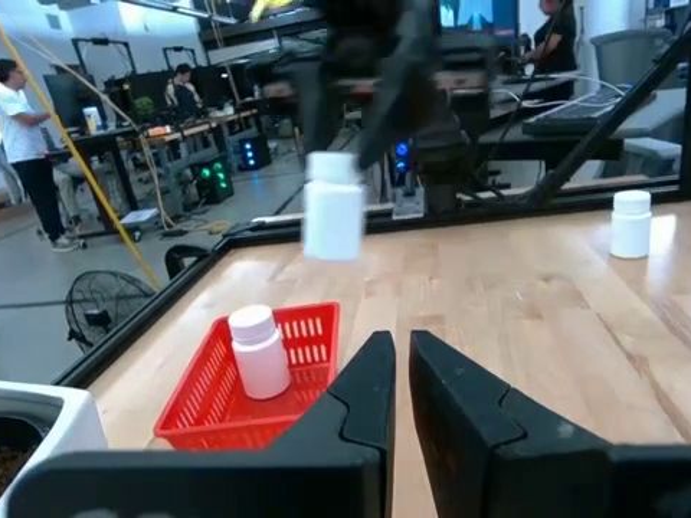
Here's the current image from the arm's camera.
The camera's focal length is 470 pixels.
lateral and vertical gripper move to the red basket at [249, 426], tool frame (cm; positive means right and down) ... (-7, 13)
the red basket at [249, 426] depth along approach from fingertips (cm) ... 13
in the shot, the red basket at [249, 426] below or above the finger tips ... below
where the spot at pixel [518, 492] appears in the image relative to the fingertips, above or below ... below
